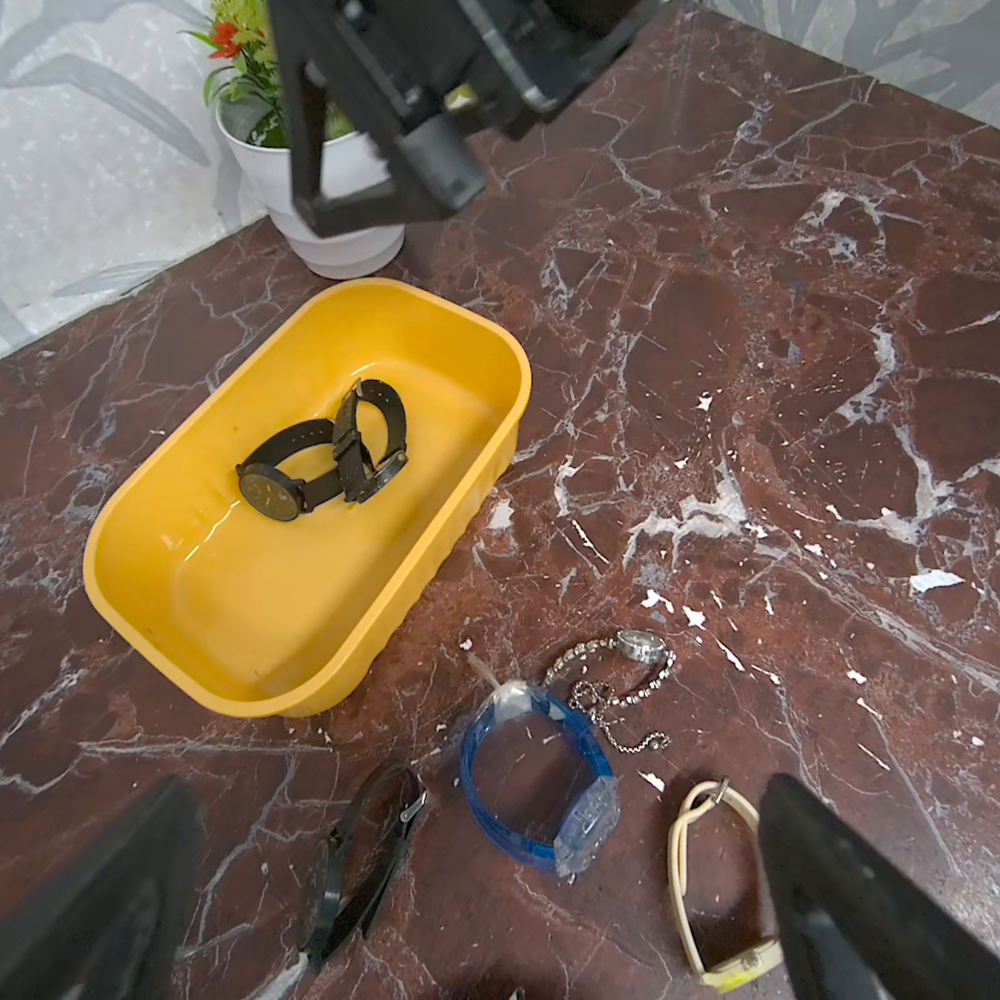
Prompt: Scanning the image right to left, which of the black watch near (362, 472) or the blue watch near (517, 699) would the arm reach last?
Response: the black watch

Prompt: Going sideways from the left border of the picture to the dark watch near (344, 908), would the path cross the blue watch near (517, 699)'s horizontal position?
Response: no

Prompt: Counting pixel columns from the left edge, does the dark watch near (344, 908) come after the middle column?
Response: no

